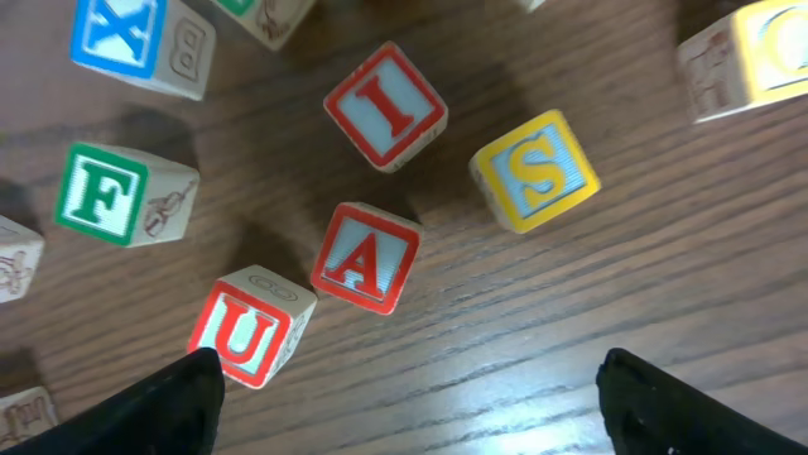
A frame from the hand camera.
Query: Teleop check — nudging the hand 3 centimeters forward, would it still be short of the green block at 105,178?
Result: Yep.
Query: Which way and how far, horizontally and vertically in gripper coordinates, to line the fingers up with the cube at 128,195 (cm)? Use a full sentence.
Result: In the tool frame, pointing the fingers straight at the cube at 128,195 calls for a shift of 10 centimeters to the left and 2 centimeters up.
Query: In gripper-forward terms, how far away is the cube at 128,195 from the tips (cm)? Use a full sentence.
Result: For the fingertips to be even with the cube at 128,195, the arm must advance 6 centimeters.
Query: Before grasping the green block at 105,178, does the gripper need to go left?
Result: Yep.
